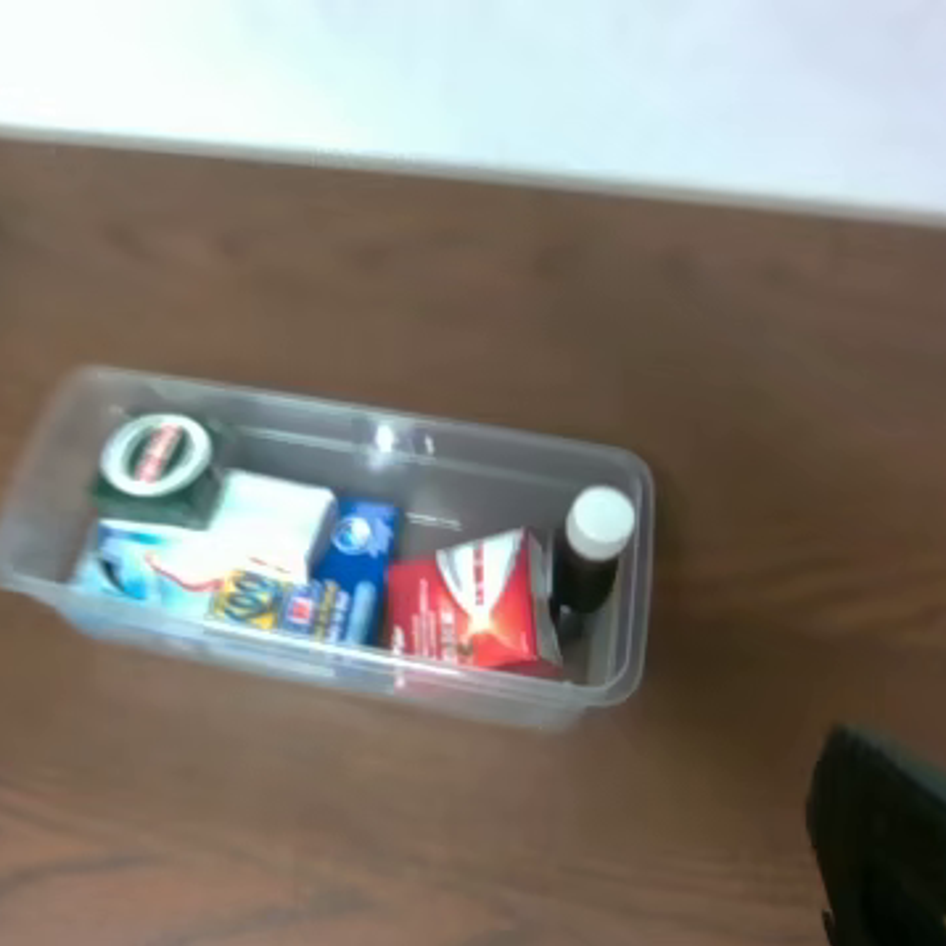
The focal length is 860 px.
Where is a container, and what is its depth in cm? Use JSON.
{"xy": [484, 479], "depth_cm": 47.4}
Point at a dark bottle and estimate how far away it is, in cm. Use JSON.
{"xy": [595, 529], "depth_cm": 39.9}
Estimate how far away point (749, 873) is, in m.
0.425
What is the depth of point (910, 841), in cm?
7.8
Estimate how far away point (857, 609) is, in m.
0.494
